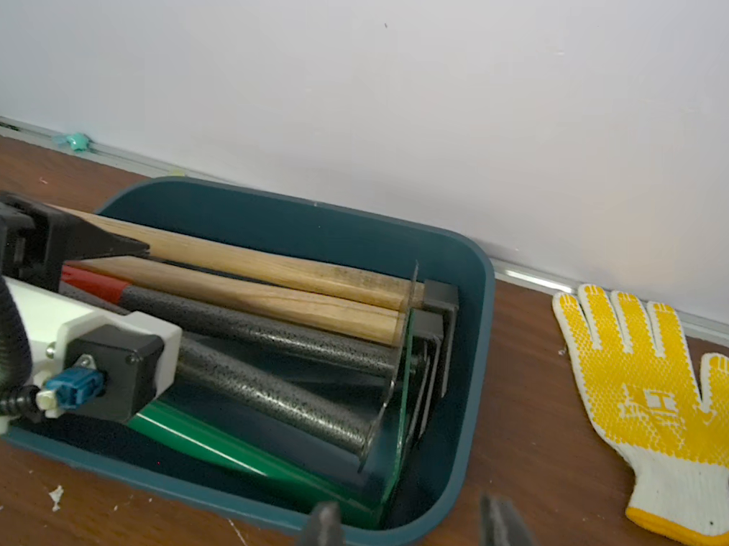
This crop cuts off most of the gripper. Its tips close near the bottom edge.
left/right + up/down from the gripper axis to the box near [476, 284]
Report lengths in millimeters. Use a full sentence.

The in-plane displacement from the gripper axis to the box near [476, 284] amounts to 57 millimeters right and 108 millimeters down.

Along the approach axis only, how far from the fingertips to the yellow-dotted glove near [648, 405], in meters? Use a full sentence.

The yellow-dotted glove near [648, 405] lies ahead of the gripper tips, along the gripper axis, by 0.232 meters.

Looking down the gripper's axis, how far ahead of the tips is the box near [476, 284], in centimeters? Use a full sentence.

The gripper's remaining advance to be level with the box near [476, 284] is 28.5 centimeters.

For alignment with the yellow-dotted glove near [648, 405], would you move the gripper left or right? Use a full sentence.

Compared with the jaws, the yellow-dotted glove near [648, 405] is off to the right.

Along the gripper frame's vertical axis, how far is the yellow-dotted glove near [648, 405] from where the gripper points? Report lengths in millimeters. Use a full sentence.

The up/down move of the end effector in its own frame that lines it up with the yellow-dotted glove near [648, 405] is 179 millimeters down.

